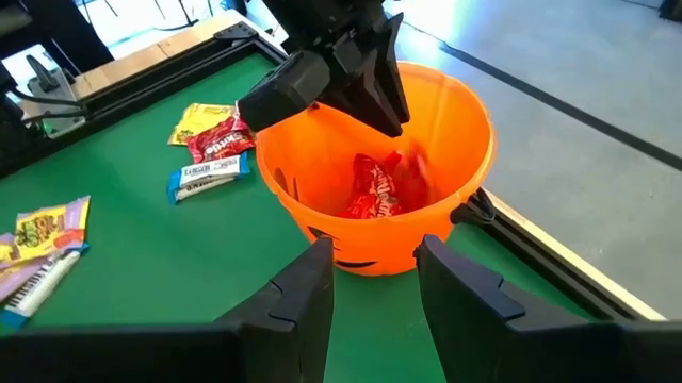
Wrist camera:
Right now, the red candy packet located at [226, 139] is 384 mm from the gripper tips.
With respect to the gripper tips, the lateral displacement of the orange bucket located at [309, 147] is 48 mm left.
